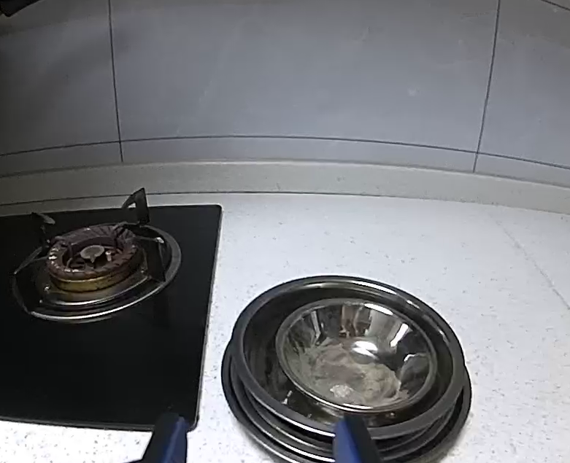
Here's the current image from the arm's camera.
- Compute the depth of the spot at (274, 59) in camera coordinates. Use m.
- 0.602 m.
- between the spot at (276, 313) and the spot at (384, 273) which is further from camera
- I think the spot at (384, 273).
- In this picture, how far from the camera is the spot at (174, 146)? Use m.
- I'd estimate 0.650 m.
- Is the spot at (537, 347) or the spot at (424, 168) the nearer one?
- The nearer one is the spot at (537, 347).
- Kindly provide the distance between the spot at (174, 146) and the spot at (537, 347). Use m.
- Approximately 0.549 m.
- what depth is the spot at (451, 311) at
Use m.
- The spot at (451, 311) sits about 0.436 m away.
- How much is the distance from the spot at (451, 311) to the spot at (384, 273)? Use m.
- Straight line: 0.091 m.
